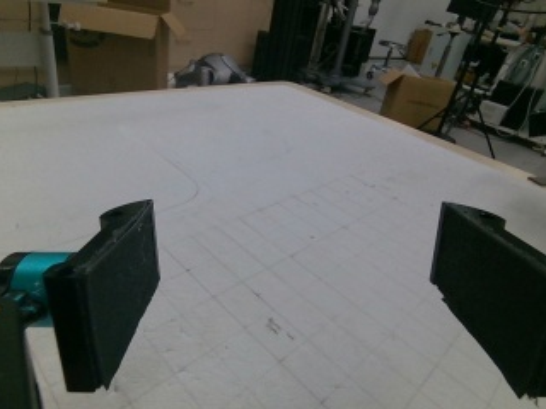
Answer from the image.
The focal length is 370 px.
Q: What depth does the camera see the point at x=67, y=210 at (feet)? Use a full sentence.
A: The camera is separated from the point at x=67, y=210 by 0.7 ft.
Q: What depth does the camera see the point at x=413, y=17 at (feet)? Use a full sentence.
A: The camera is separated from the point at x=413, y=17 by 12.9 ft.
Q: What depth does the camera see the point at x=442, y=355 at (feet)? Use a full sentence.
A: The camera is separated from the point at x=442, y=355 by 0.6 ft.
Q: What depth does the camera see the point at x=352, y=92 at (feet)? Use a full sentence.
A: The camera is separated from the point at x=352, y=92 by 11.1 ft.
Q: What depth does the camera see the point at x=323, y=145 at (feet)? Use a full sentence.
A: The camera is separated from the point at x=323, y=145 by 1.3 ft.
